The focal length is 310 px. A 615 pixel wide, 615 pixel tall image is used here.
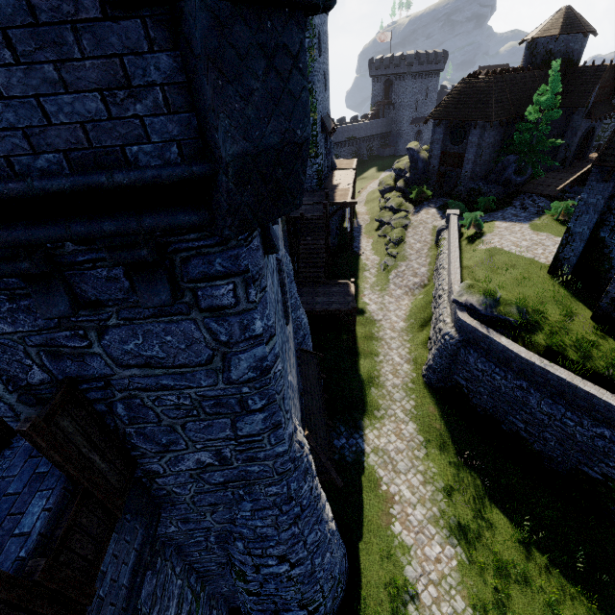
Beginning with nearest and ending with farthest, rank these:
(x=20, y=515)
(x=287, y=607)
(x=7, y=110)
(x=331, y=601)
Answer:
(x=7, y=110), (x=20, y=515), (x=287, y=607), (x=331, y=601)

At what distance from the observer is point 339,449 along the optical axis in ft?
50.2

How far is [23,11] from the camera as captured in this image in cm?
163

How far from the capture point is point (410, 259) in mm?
26938

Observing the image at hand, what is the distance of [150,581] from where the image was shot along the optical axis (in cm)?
630

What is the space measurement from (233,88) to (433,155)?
3725 cm

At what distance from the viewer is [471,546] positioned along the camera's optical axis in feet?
38.9

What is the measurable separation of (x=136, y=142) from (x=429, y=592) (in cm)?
1525

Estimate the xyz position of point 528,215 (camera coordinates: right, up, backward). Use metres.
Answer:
(17.87, 7.40, -24.81)

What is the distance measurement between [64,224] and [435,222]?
3232cm

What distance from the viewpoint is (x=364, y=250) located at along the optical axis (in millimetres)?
31203

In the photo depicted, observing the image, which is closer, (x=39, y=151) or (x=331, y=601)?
(x=39, y=151)

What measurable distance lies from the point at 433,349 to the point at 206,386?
1531 centimetres

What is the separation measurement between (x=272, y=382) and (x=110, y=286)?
2.34 metres

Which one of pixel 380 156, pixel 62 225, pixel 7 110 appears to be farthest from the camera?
pixel 380 156

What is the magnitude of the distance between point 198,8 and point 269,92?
0.58 metres

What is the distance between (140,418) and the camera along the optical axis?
441 centimetres

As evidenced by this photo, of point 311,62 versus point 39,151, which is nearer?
point 39,151

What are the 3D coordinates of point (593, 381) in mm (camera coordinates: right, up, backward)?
(11352, -2957, -12211)

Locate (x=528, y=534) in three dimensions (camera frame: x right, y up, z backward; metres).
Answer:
(8.58, -8.84, -11.96)

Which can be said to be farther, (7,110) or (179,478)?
(179,478)

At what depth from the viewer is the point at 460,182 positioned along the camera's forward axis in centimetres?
3170

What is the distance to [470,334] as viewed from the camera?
15.0 meters
